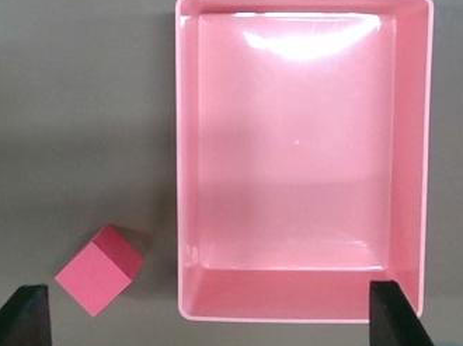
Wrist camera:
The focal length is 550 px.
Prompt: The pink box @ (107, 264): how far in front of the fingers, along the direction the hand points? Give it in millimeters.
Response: 393 mm

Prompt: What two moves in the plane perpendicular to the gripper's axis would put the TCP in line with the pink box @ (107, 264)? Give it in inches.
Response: left by 5.2 in; down by 6.5 in

